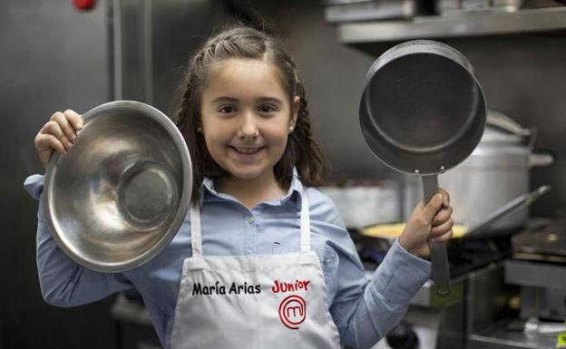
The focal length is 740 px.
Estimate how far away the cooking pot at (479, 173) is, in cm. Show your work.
Endpoints: (404, 217), (554, 158)
Physical span ≈ 38.7 cm
Span in the image = √((554 - 404)² + (217 - 158)²) = 161 px
Depth = focal length · physical span / span in the image = 740 · 38.7 / 161 = 177.9 cm
